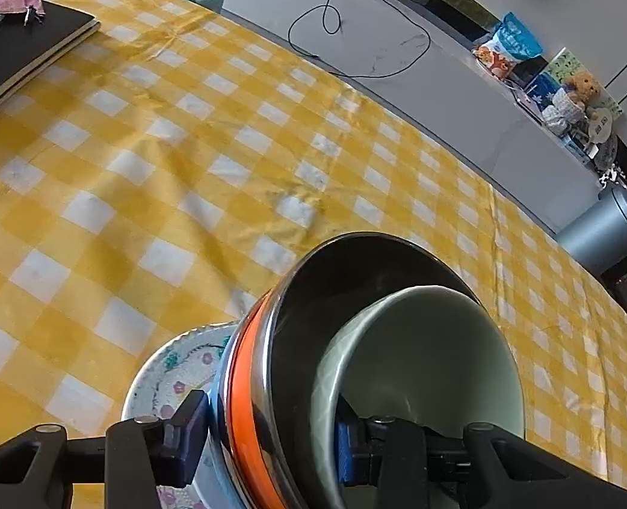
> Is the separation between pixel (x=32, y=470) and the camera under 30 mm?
no
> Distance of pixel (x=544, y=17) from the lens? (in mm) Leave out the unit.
1361
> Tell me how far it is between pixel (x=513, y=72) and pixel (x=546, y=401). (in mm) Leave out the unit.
1570
